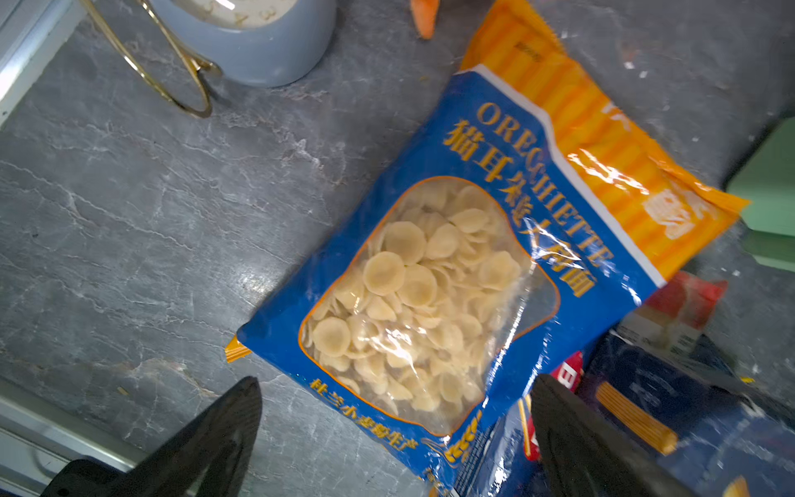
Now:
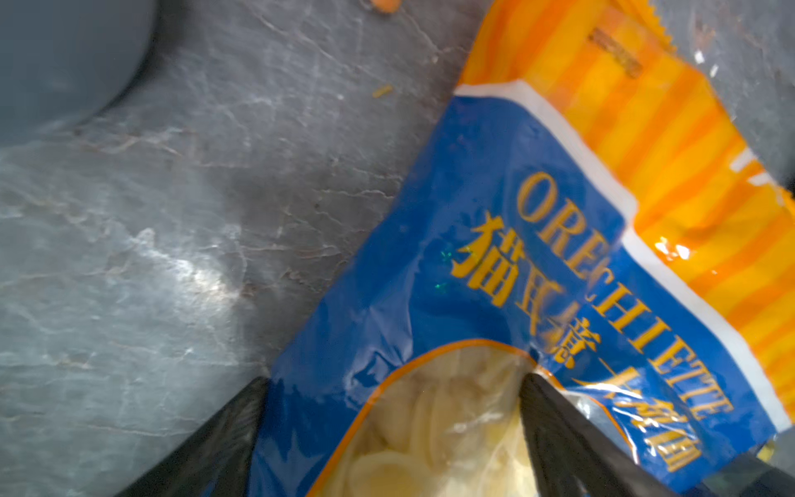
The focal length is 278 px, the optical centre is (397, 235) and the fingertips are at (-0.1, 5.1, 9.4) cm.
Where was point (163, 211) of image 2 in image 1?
[311, 131]
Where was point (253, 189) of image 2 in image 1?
[354, 124]
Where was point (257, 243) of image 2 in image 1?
[352, 154]
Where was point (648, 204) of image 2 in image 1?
[559, 126]
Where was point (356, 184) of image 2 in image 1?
[406, 127]
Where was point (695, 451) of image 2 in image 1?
[589, 281]
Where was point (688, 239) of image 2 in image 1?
[580, 147]
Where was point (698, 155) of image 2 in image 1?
[582, 101]
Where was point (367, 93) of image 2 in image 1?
[415, 79]
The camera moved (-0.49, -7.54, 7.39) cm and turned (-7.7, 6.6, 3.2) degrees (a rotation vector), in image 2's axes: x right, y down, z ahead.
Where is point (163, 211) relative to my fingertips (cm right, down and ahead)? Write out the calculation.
In image 1: (311, 131)
Lens distortion: small, but non-square pixels can throw off triangulation
Estimated depth ≈ 8.9 cm
Right of the camera = (x - centre x) × depth / focal length = (163 - 397) × 8.9 / 278 = -7.5 cm
Down from the camera = (y - centre y) × depth / focal length = (211 - 235) × 8.9 / 278 = -0.8 cm
From the fingertips = (right, down, depth) - fingertips = (-7.5, -0.8, 8.9) - (-0.1, 5.1, 9.4) = (-7.4, -5.9, -0.5) cm
Between the fingers? no
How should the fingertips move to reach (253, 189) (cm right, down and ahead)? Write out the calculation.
In image 1: (354, 124)
Lens distortion: small, but non-square pixels can throw off triangulation
Estimated depth ≈ 9.4 cm
Right of the camera = (x - centre x) × depth / focal length = (253 - 397) × 9.4 / 278 = -4.9 cm
Down from the camera = (y - centre y) × depth / focal length = (189 - 235) × 9.4 / 278 = -1.6 cm
From the fingertips = (right, down, depth) - fingertips = (-4.9, -1.6, 9.4) - (-0.1, 5.1, 9.4) = (-4.8, -6.7, 0.0) cm
Between the fingers? no
